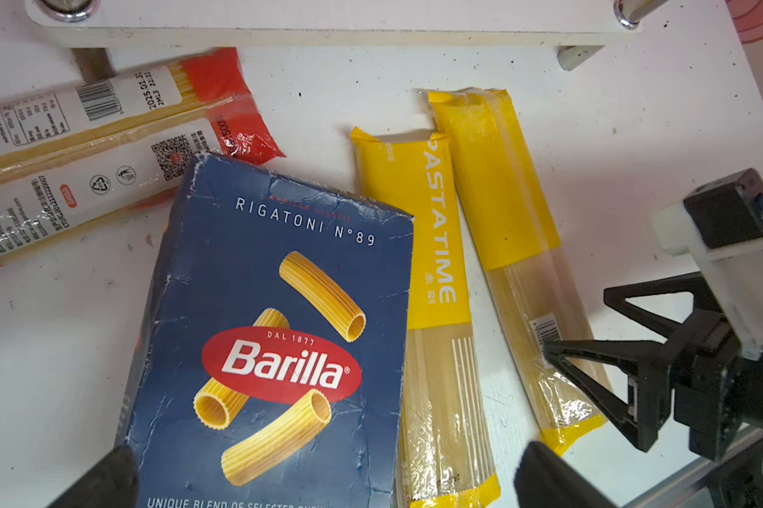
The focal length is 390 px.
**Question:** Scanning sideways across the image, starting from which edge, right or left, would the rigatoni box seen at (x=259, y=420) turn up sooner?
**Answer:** left

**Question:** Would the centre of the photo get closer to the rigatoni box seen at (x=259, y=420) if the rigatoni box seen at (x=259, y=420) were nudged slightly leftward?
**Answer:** no

